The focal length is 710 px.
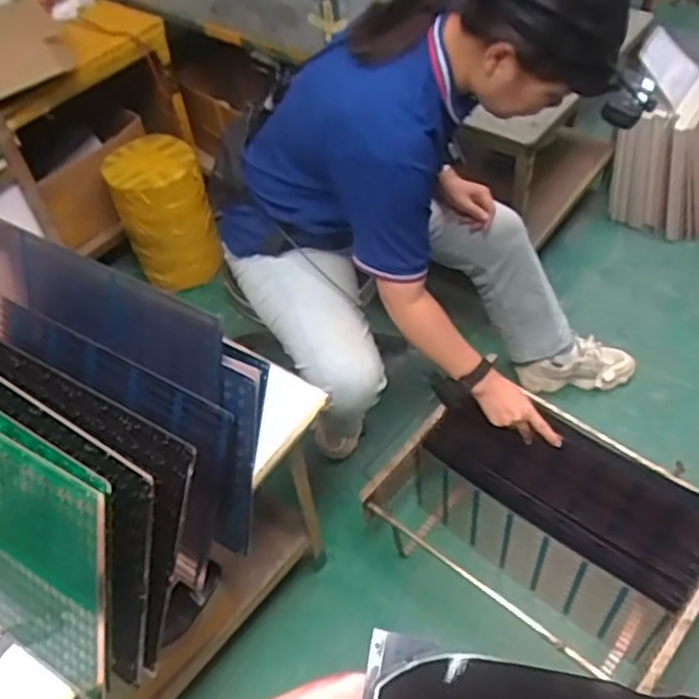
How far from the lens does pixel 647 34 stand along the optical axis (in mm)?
1752

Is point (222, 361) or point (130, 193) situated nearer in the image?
point (222, 361)

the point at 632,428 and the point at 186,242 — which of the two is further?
the point at 186,242

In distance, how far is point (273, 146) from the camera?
1126 millimetres

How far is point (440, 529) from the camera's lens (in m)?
1.460

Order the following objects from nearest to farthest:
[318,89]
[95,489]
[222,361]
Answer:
1. [95,489]
2. [222,361]
3. [318,89]

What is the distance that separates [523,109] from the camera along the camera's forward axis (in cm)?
96.6

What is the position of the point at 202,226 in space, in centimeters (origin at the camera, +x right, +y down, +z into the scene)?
(-37.5, -31.5, 181.4)

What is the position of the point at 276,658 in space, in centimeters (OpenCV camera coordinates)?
(-13.6, 57.7, 132.7)

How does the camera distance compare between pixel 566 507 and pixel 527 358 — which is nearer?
pixel 566 507

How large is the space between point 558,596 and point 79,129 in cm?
165.0

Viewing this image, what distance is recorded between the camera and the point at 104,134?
194.8 cm

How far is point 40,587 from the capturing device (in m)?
0.968

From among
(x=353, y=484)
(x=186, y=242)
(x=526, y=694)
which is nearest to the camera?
(x=526, y=694)

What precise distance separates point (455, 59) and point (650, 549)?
82.5 centimetres

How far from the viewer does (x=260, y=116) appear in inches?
47.97

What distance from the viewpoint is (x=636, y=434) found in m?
1.599

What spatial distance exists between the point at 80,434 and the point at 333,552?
832mm

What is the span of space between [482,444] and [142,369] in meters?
0.683

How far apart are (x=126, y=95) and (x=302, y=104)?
0.944 metres

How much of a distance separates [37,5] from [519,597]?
5.566 ft

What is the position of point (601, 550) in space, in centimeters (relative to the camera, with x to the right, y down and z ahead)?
(40.9, 32.7, 115.4)

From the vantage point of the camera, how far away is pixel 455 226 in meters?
1.381
